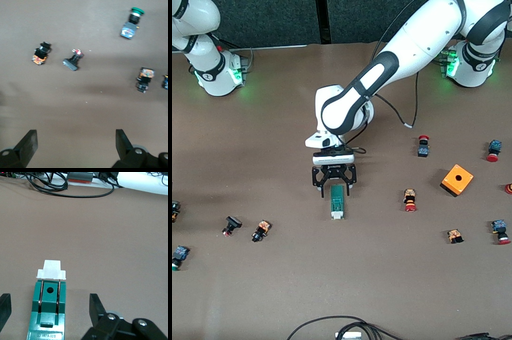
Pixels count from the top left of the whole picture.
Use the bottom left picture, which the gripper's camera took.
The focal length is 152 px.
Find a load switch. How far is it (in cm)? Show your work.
Pixel: (48, 308)
Endpoints: (32, 299), (65, 301)
Size in pixels = sqrt((65 - 32)^2 + (301 - 299)^2) = 33 px
Real size ≈ 4.0 cm
Distance from the camera = focal length * real size / size in pixels = 152 * 4.0 / 33 = 18.4 cm
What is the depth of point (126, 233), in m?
0.36
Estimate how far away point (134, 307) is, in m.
0.23
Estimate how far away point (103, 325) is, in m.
0.10
